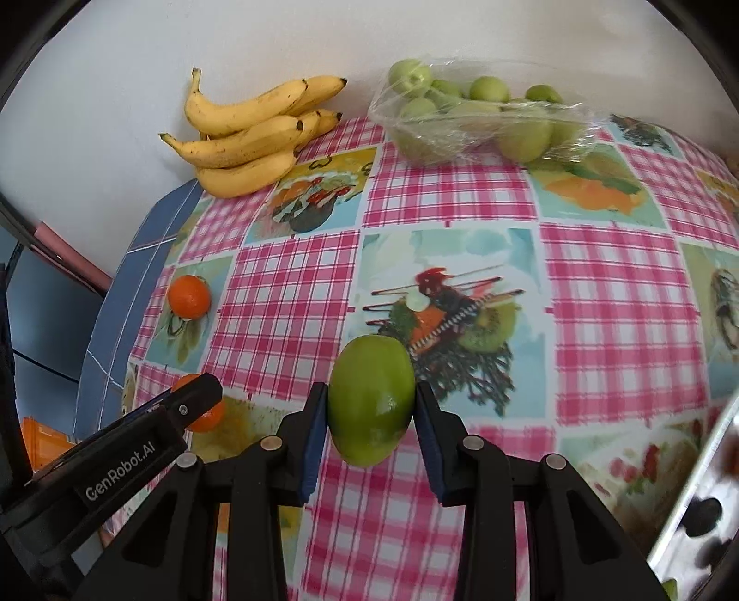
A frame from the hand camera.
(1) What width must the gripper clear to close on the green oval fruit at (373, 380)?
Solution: 3.4 cm
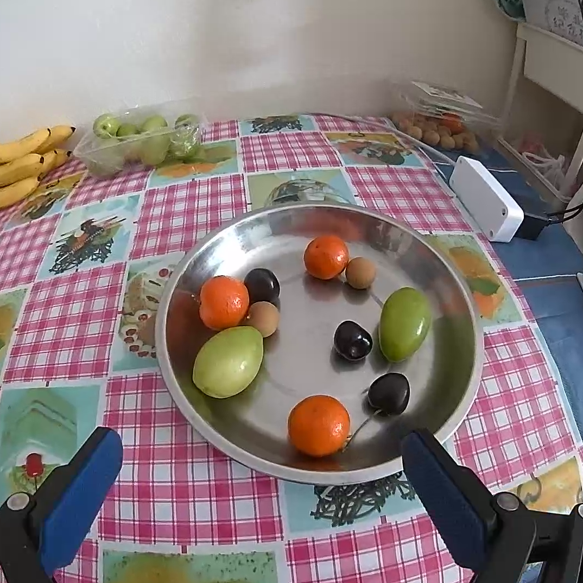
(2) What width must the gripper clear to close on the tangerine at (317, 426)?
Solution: 3.6 cm
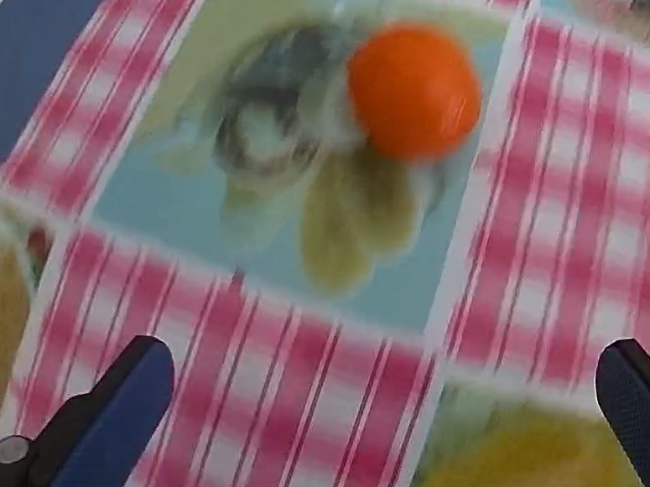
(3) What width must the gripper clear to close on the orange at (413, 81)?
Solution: 3.5 cm
